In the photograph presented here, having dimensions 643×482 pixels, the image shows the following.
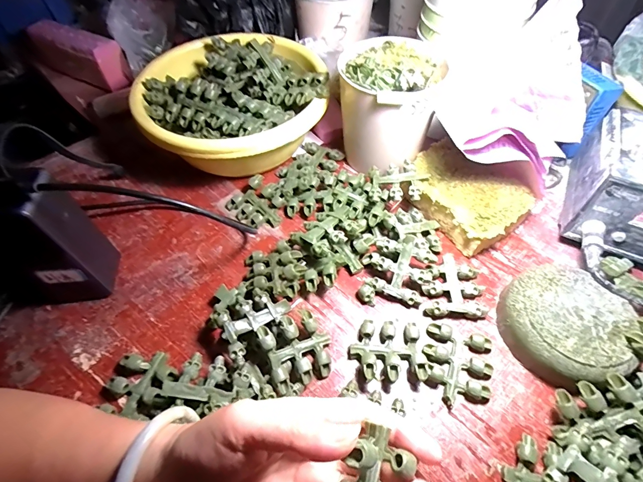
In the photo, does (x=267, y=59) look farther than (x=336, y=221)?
Yes

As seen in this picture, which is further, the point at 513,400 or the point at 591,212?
the point at 591,212

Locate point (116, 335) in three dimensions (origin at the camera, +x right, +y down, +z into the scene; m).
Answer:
(-0.190, 0.087, 0.329)

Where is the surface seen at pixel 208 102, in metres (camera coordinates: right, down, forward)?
(-0.129, -0.158, 0.405)

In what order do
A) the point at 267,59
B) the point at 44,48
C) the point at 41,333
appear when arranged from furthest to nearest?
the point at 44,48 → the point at 267,59 → the point at 41,333

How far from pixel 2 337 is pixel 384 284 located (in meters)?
0.359

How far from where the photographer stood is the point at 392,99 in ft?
1.128

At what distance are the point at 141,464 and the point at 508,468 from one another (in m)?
0.248

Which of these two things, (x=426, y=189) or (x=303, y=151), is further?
(x=303, y=151)

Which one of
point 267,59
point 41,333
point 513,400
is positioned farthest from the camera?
point 267,59

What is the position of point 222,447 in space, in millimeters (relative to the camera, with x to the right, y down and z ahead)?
(-50, 103, 178)

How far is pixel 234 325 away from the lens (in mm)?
301

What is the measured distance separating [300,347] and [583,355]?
225mm

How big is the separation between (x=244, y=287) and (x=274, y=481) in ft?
0.572

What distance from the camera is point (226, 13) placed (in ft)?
1.673

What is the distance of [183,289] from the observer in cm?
35.7

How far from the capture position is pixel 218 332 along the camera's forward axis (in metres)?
0.330

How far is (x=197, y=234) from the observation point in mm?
396

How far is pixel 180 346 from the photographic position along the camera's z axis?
1.063 feet

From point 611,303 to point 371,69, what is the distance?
11.98 inches

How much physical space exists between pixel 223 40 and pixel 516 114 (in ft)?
1.215

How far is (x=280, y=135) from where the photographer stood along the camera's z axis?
14.92 inches

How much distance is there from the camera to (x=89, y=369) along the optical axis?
31.2 cm
